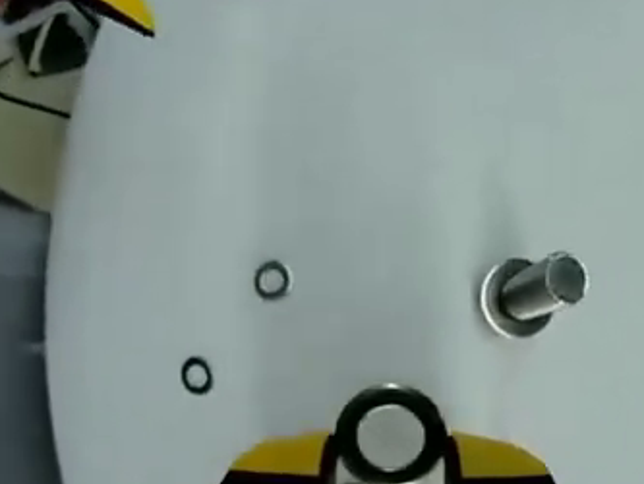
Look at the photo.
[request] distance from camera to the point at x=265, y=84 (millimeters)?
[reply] 230 mm
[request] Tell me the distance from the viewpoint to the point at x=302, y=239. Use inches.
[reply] 8 in
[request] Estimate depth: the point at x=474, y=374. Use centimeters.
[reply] 17 cm
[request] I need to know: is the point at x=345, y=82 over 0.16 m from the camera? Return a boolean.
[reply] true
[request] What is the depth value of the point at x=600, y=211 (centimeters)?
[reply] 18 cm
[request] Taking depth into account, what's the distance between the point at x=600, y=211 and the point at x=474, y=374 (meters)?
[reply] 0.11 m
